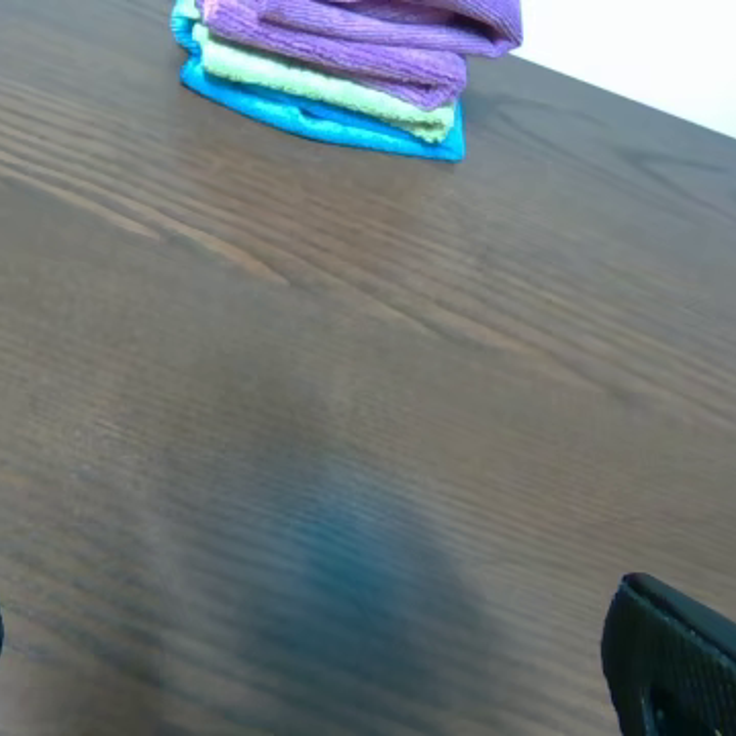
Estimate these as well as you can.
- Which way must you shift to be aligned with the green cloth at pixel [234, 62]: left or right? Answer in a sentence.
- Relative to the end effector, the green cloth at pixel [234, 62] falls on the left.
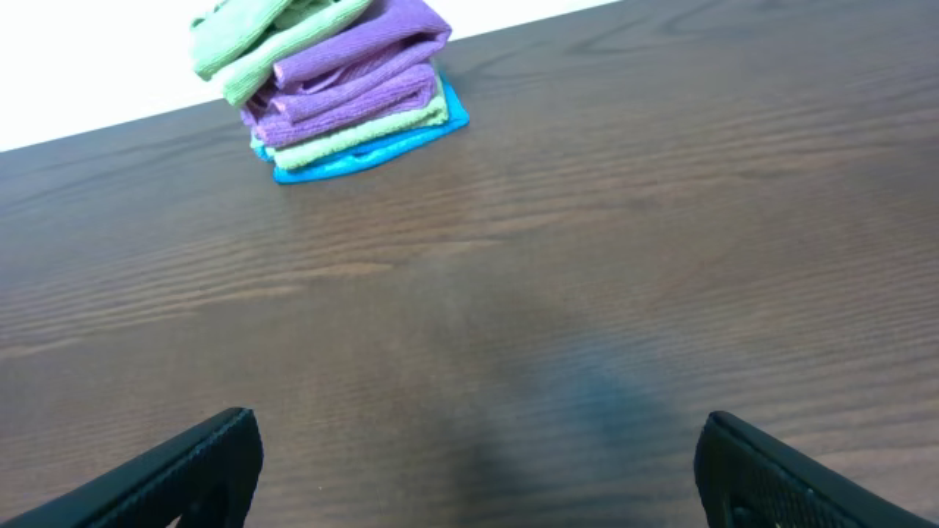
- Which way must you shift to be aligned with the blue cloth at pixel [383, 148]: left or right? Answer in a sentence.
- Relative to the end effector, the blue cloth at pixel [383, 148] falls on the left.
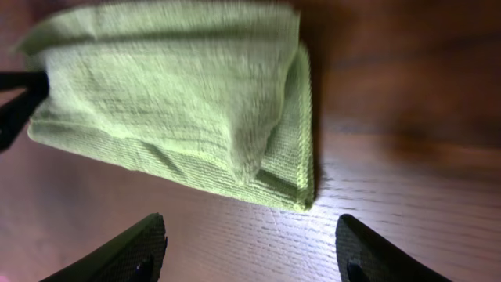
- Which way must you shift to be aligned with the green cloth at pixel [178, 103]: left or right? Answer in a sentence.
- Relative to the end effector, the green cloth at pixel [178, 103] falls on the left.
